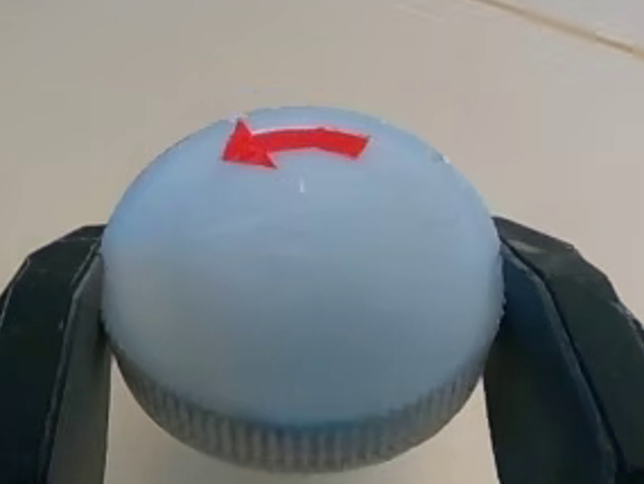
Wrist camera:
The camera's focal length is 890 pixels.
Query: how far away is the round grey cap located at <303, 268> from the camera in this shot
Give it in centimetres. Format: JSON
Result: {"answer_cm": 11.0}
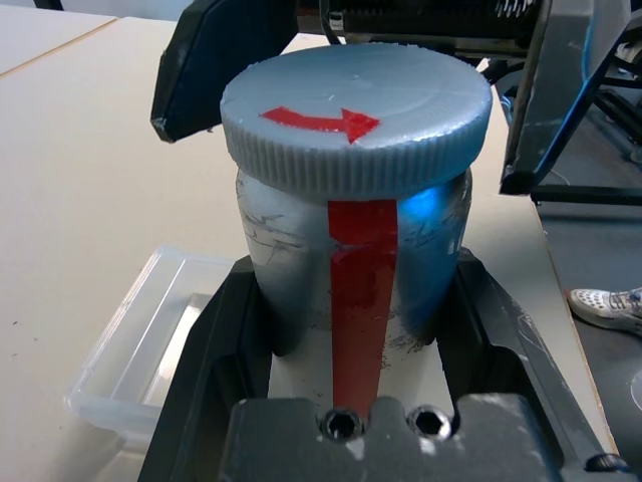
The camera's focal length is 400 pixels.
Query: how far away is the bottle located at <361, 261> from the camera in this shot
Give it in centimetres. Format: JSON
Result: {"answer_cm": 7.4}
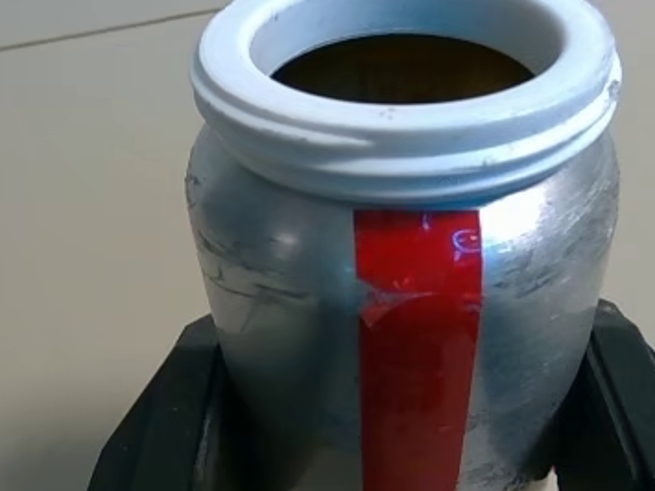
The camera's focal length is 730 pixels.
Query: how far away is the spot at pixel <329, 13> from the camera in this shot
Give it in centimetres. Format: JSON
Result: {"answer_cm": 9.4}
